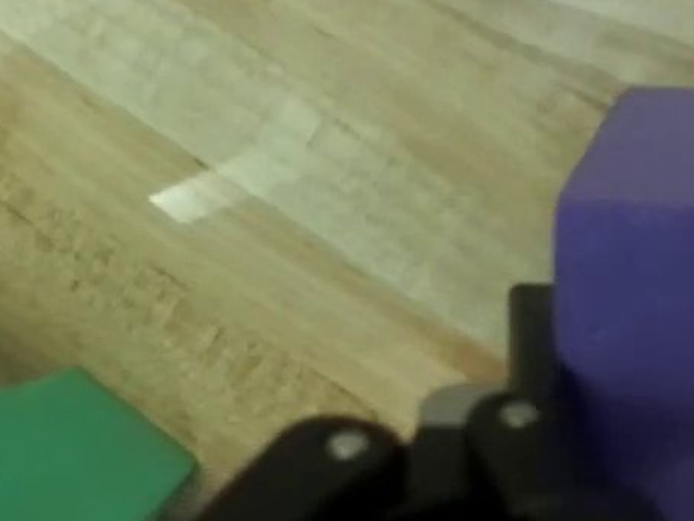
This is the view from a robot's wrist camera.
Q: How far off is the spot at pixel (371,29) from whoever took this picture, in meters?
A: The camera is 0.211 meters from the spot at pixel (371,29).
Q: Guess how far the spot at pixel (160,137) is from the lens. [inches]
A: Its depth is about 9.2 inches.
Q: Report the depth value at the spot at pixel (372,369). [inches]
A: Looks like 9.2 inches.
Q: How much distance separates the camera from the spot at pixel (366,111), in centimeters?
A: Close to 21.6 centimeters.
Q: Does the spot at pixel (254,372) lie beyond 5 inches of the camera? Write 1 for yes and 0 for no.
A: 1
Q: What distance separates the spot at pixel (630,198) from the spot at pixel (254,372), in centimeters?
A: It's about 12.9 centimeters.
